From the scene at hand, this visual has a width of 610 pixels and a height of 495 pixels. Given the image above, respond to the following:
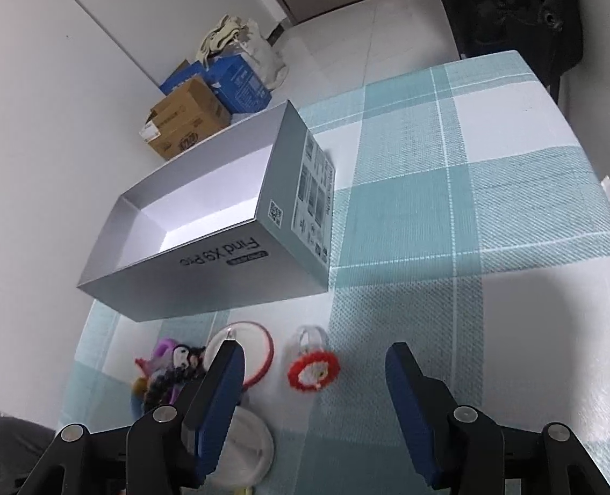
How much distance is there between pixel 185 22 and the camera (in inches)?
52.38

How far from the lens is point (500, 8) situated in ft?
0.849

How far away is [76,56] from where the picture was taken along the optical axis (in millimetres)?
848

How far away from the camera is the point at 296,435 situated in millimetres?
134

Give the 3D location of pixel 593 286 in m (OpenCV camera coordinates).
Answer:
(0.120, 0.014, 0.098)

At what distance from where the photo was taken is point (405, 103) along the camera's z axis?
0.760 feet

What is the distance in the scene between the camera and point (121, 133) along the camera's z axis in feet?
3.449

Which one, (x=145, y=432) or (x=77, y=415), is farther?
(x=77, y=415)

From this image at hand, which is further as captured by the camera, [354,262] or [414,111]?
[414,111]

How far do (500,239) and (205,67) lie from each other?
1291mm

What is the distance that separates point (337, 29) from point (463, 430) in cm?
206.9

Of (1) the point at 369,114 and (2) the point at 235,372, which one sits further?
(1) the point at 369,114

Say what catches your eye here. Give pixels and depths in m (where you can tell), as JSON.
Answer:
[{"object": "red-rimmed ring", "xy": [315, 369]}, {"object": "red-edged white disc", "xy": [264, 348], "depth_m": 0.170}]

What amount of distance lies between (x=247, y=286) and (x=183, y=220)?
0.145 metres

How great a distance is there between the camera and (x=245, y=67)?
1.262m

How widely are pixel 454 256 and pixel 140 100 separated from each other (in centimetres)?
136.0

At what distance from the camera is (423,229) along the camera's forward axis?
6.36 inches

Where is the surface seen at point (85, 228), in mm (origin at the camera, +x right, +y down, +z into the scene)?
(-724, -69, 922)
